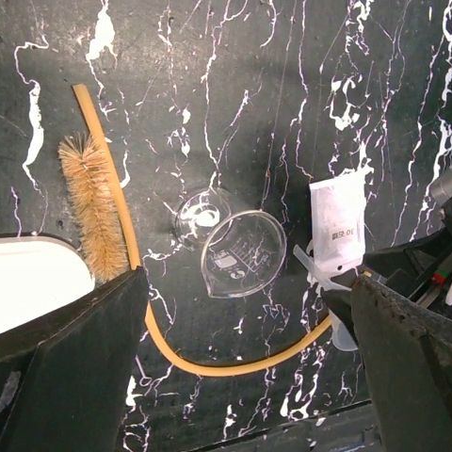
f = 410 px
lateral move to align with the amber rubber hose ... 3.6 cm to the left
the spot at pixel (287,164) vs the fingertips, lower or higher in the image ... higher
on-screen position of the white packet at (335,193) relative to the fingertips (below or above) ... above
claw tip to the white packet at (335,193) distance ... 22.3 cm
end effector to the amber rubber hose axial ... 5.0 cm
